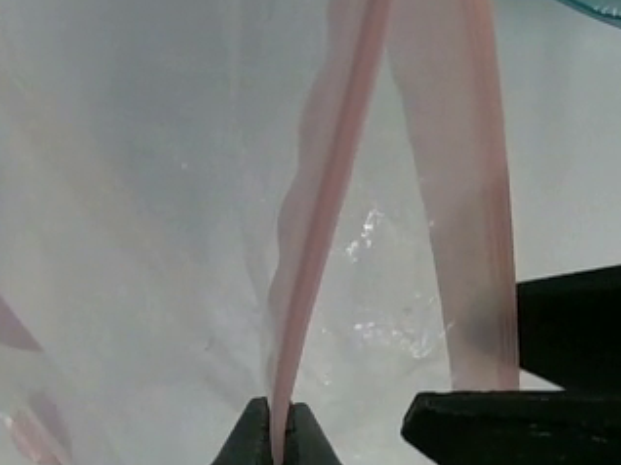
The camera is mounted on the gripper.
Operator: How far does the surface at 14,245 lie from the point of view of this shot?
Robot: 29.6 cm.
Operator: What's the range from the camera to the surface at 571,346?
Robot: 16.5 cm.
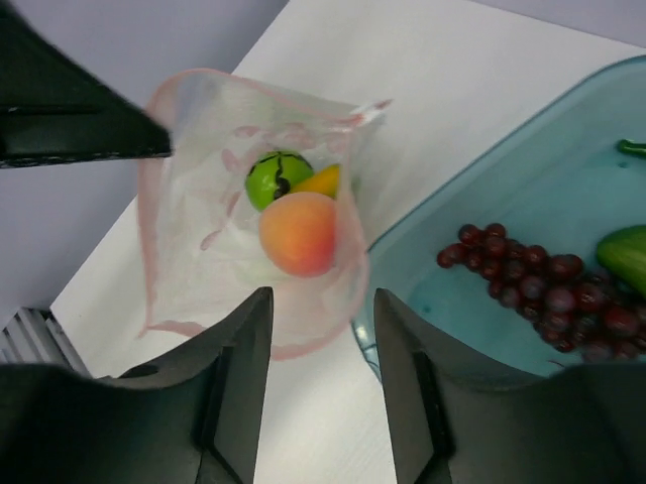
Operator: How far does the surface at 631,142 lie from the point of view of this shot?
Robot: 37.3 cm.
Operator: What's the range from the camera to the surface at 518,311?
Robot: 34.0 cm.
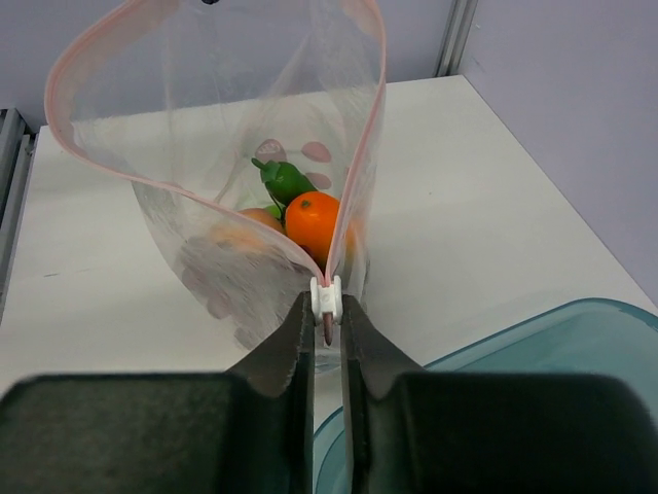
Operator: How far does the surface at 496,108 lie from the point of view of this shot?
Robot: 66.4 cm.
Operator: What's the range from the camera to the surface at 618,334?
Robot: 37.1 cm.
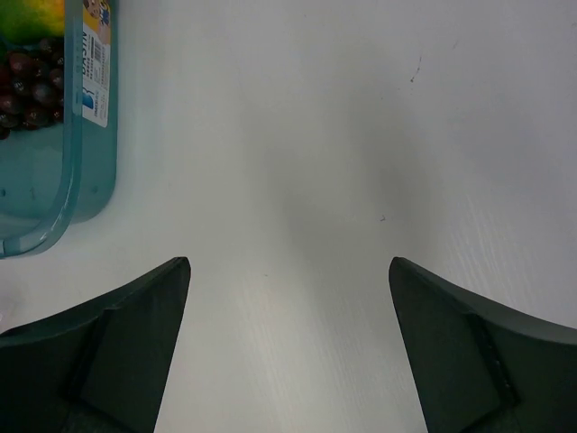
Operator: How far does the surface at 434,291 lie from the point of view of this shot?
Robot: 10.4 cm.
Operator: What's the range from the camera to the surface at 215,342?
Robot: 34.3 cm.
